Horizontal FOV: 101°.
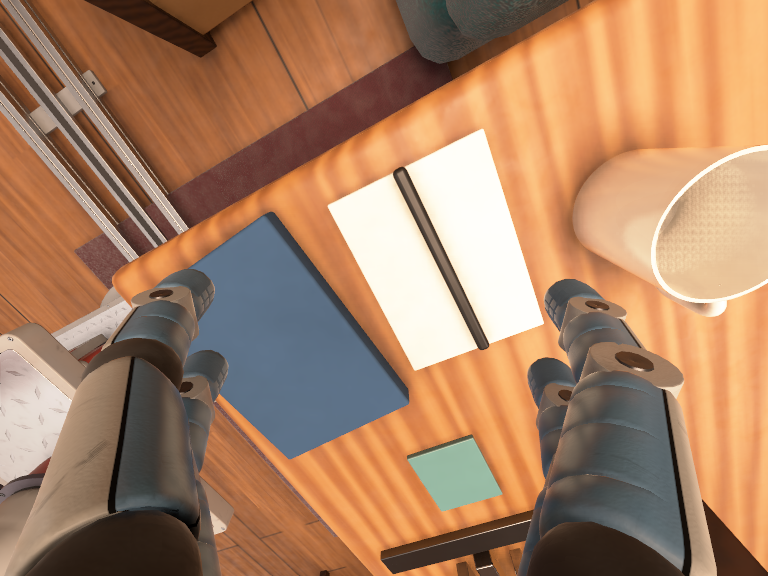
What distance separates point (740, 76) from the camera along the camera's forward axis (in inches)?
10.52

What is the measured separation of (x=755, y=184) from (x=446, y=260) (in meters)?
0.234

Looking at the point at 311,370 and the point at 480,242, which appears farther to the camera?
the point at 311,370

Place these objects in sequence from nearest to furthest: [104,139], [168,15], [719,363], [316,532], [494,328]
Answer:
[494,328] < [719,363] < [168,15] < [104,139] < [316,532]

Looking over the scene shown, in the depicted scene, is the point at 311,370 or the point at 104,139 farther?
the point at 104,139

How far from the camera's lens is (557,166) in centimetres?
29.8

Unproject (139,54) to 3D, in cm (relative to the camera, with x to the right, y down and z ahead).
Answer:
(-67.4, -64.4, 86.9)

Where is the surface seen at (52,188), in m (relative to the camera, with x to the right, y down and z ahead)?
(-1.070, -0.321, 1.017)

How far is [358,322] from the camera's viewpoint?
14.53 inches

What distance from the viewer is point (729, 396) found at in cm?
40.3

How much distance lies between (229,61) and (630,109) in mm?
994

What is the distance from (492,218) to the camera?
0.310 metres

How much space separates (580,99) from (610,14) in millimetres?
60

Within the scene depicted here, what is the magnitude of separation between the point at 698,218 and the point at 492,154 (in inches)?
7.60

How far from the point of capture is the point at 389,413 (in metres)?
0.424

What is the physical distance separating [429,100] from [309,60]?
0.782 m

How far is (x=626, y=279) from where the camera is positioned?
1.122 ft

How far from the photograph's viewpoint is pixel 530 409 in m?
0.417

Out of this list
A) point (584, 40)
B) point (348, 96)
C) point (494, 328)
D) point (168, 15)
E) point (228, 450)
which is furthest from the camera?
point (228, 450)

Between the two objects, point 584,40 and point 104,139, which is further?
point 104,139

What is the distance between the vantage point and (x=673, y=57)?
0.862 feet

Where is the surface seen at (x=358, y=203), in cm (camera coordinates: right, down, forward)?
(-2.5, -8.2, 30.7)

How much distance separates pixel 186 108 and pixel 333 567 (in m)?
2.380
